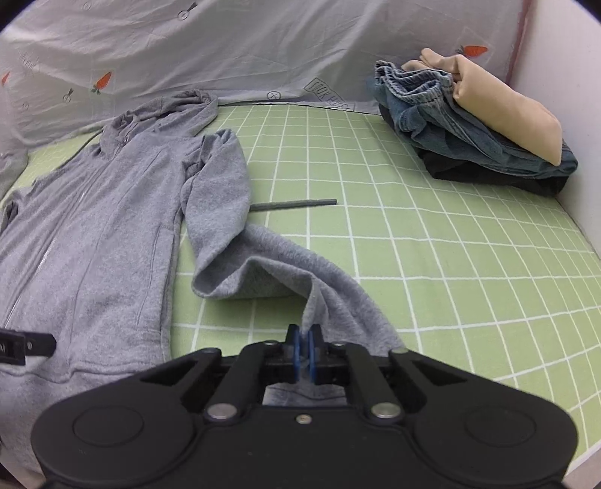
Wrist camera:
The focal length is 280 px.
Operator: is the camera less than 10 centimetres away from the surface at (356, 224)
(Y/N)
Robot: N
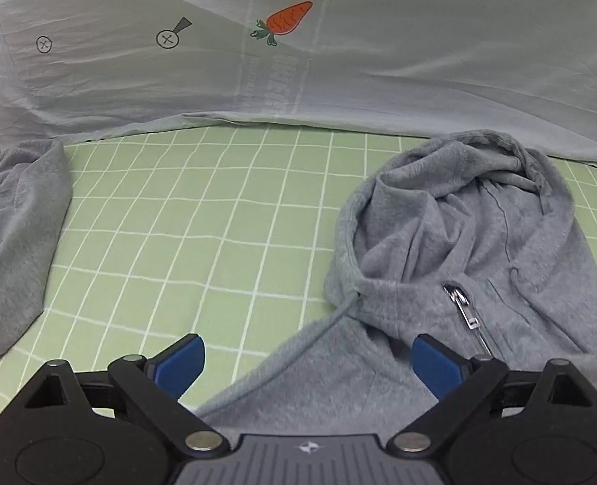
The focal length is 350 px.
Operator: is the camera less than 40 centimetres away from the surface at (45, 324)
(Y/N)
Robot: Y
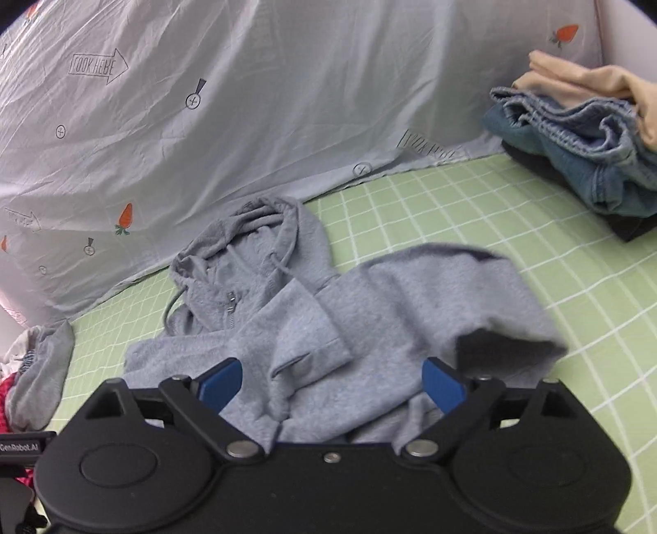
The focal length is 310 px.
Operator: is the camera less than 72 centimetres away from the surface at (110, 228)
(Y/N)
Robot: Y
